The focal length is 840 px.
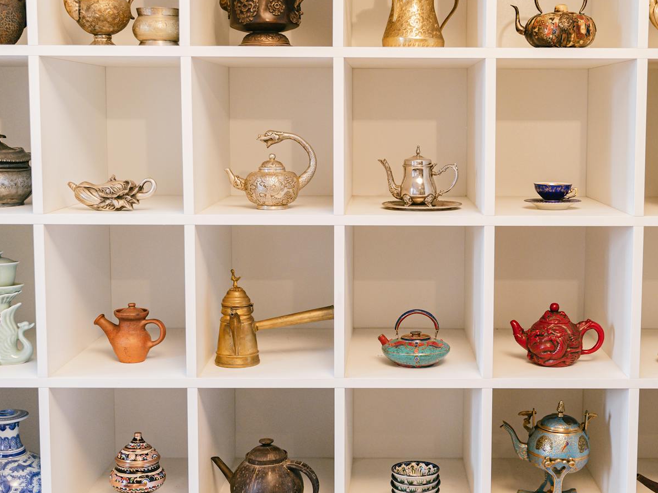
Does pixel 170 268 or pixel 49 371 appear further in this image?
pixel 170 268

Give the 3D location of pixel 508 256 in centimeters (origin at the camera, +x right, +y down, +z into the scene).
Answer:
(46, 3, 214)

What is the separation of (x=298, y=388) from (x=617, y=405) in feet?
2.40

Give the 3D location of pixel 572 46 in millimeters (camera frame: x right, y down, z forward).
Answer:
(510, -419, 1716)

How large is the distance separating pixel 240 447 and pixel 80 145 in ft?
2.87

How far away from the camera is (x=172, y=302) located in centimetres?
221

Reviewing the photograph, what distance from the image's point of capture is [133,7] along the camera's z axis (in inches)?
82.9

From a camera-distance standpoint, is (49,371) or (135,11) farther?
(135,11)

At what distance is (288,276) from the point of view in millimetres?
2187

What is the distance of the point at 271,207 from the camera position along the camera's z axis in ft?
6.07

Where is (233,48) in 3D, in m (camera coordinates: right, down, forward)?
(-0.19, -0.40, 1.70)

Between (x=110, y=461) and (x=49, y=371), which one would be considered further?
(x=110, y=461)

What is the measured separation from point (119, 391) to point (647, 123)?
153 cm

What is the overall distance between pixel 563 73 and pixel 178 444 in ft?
4.53

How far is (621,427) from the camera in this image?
5.83ft

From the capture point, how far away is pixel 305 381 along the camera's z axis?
5.85 ft

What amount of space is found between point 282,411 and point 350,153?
0.71 metres

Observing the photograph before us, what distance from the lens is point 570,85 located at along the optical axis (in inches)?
81.4

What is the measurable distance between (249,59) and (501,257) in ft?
2.70

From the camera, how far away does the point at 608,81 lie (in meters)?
1.88

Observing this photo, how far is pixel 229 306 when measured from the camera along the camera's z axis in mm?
1846
